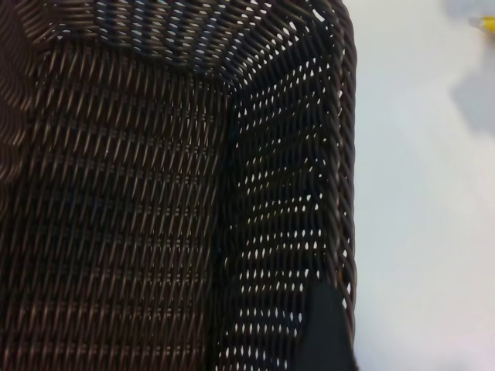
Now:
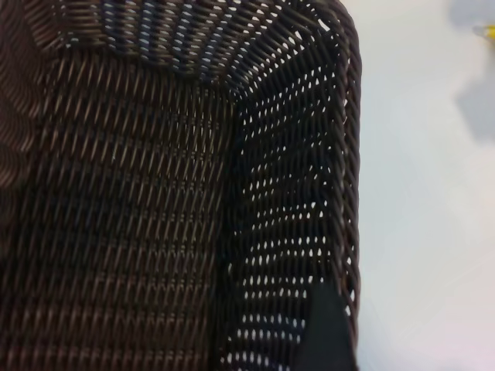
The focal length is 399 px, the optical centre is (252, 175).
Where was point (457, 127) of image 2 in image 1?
[454, 120]
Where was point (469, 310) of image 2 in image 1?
[467, 302]
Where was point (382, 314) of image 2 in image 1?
[380, 306]
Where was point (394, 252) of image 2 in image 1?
[391, 245]
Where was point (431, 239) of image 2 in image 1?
[428, 232]
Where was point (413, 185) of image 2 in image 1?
[410, 179]
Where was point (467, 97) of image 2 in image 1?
[463, 90]
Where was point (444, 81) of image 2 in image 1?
[440, 74]
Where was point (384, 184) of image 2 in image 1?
[381, 177]
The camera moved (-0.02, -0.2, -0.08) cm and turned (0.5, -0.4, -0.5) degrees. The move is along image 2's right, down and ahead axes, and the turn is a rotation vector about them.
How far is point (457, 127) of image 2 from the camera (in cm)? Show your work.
In image 1: (454, 120)
Lens distortion: small
Corrected for the turn = (454, 120) rotated by (-0.5, 0.4, 0.5) degrees = (458, 125)
Disparity in y = 125 − 127 = -2 px, too small to triangulate
Depth by eye ≈ 44.0 cm
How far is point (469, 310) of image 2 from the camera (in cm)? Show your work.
In image 1: (467, 302)
Lens distortion: small
Corrected for the turn = (467, 302) rotated by (-0.5, 0.4, 0.5) degrees = (470, 308)
Disparity in y = 308 − 310 = -2 px, too small to triangulate
Depth by eye ≈ 39.9 cm
